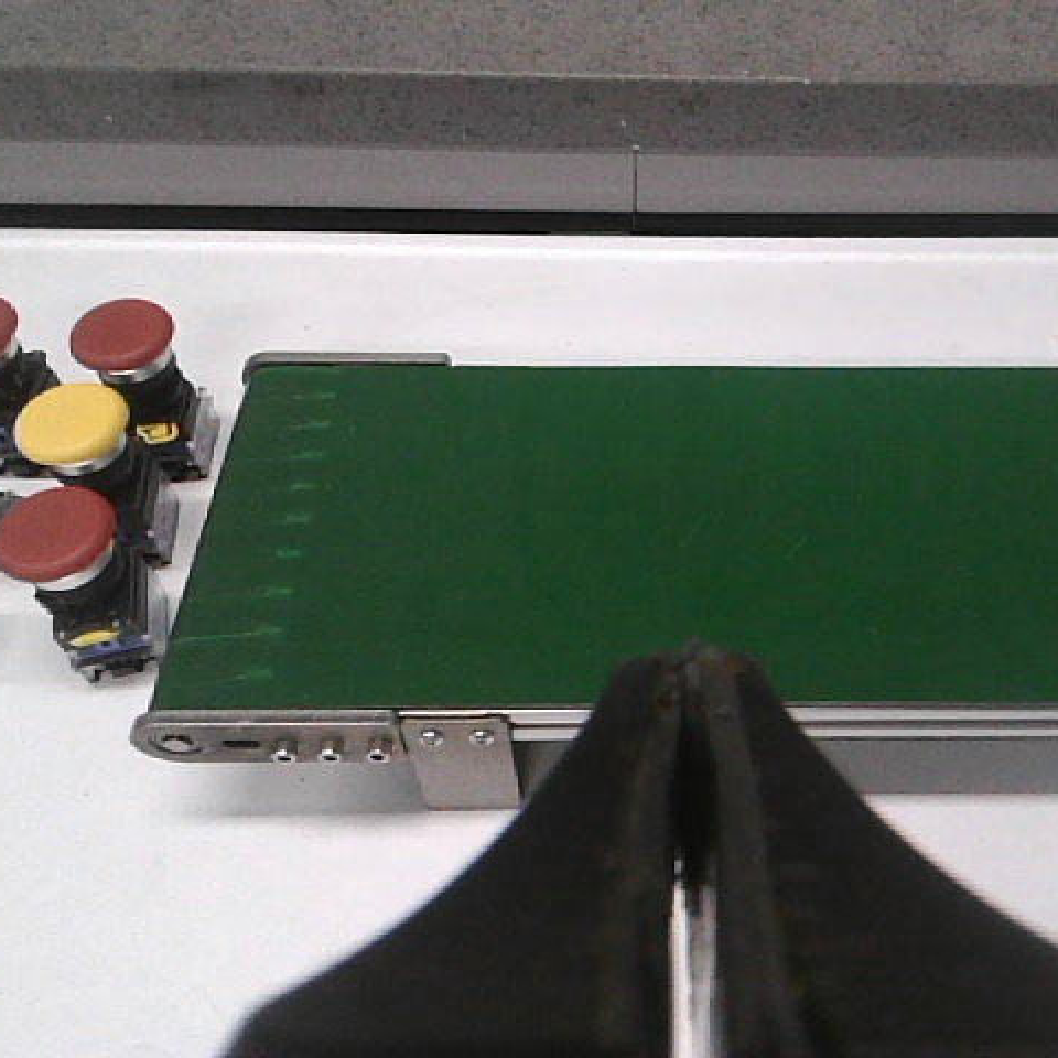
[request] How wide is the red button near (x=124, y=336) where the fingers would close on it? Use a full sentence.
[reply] The breadth of the red button near (x=124, y=336) is about 0.036 m.
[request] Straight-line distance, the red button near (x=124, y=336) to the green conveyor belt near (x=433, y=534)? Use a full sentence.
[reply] A straight line from the red button near (x=124, y=336) to the green conveyor belt near (x=433, y=534) would be 0.154 m long.
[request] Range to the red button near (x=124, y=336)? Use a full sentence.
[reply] The red button near (x=124, y=336) lies at roughly 0.419 m from the camera.
